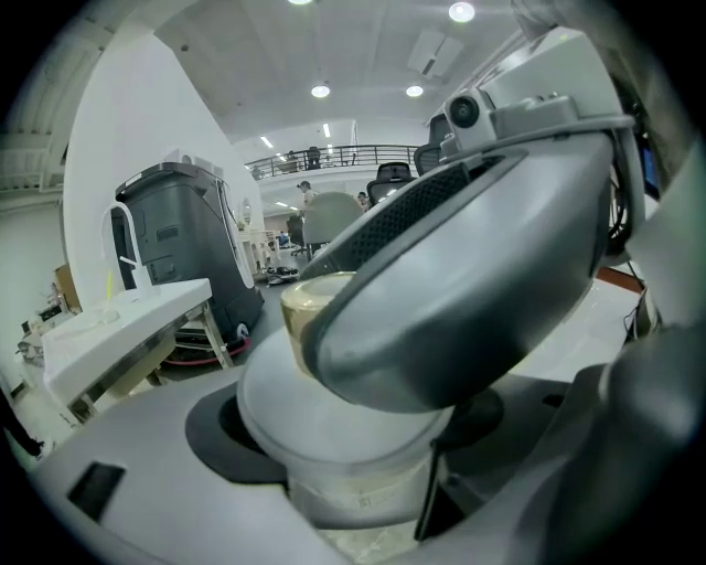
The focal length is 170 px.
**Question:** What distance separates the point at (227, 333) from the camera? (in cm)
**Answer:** The point at (227, 333) sits about 76.0 cm away.

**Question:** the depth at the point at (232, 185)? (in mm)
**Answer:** Roughly 2496 mm from the viewpoint.

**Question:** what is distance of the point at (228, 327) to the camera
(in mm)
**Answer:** Its depth is about 763 mm.

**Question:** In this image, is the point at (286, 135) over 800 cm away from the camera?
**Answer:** No

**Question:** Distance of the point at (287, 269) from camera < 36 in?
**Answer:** No

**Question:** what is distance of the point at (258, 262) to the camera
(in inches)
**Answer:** The depth is 122.0 in.

